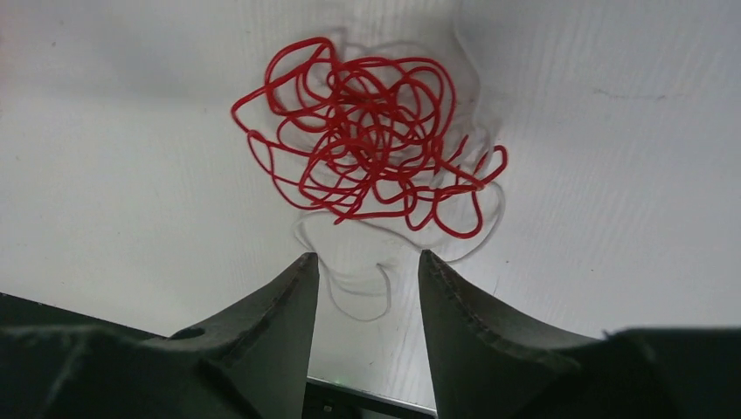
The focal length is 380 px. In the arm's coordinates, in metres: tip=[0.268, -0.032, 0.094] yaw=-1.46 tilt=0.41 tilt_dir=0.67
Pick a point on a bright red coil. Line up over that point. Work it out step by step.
Bright red coil: at (369, 128)
Where the gripper would land: (399, 176)
Gap right in the image ≈ -0.017 m
Gap up in the image ≈ 0.027 m
Image right, in the arm's axes = (cos(yaw), sin(yaw)) = (cos(-1.46), sin(-1.46)) = (0.111, -0.994)
Image up, in the arm's axes = (-sin(yaw), cos(yaw)) = (0.994, 0.111)
Move = gap right × image right + gap up × image up = -0.017 × (0.111, -0.994) + 0.027 × (0.994, 0.111) = (0.025, 0.020) m
Target = tip + move = (0.268, -0.032) + (0.025, 0.020) = (0.293, -0.012) m
Length of the move = √(0.025² + 0.020²) = 0.032 m
Lined up before moving (within 0.02 m)? 0.032 ≥ 0.02, so no
